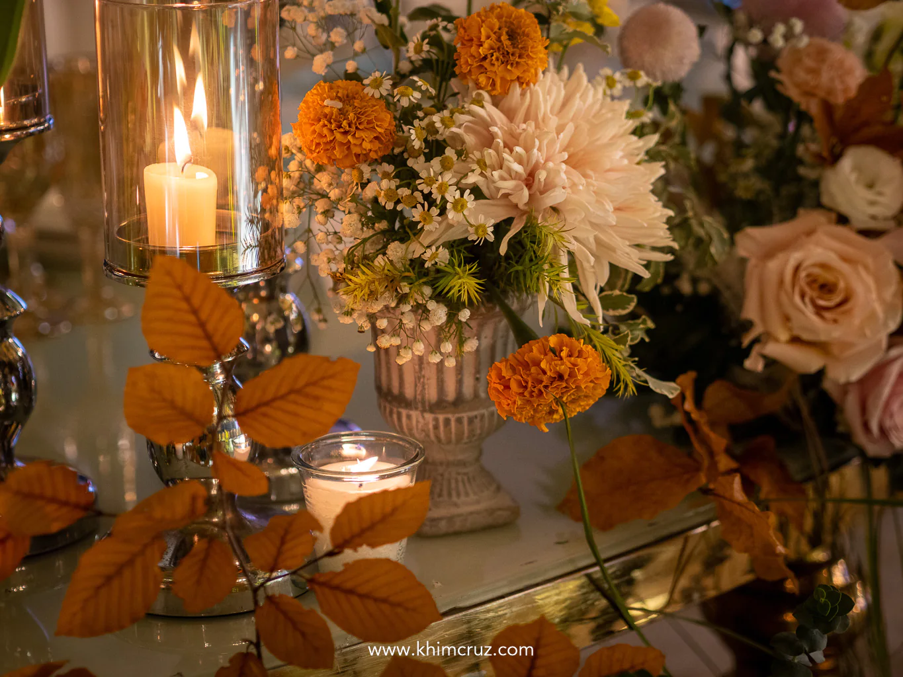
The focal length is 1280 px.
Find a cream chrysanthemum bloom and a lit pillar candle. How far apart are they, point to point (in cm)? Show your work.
Cream chrysanthemum bloom: pixel (571, 174), depth ≈ 67.7 cm
Lit pillar candle: pixel (180, 197), depth ≈ 65.5 cm
Difference across the image ≈ 20.2 cm
Depth difference = 67.7 − 65.5 = 2.2 cm
Distance = √(difference across the image² + depth difference²) = √(20.2² + 2.2²) = 20.3 cm
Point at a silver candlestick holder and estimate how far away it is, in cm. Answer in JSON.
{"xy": [217, 499], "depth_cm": 71.4}
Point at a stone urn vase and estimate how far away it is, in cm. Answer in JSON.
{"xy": [450, 422], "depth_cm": 75.9}
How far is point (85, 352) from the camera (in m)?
1.004
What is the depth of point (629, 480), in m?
0.790
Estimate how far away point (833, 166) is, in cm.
85.9
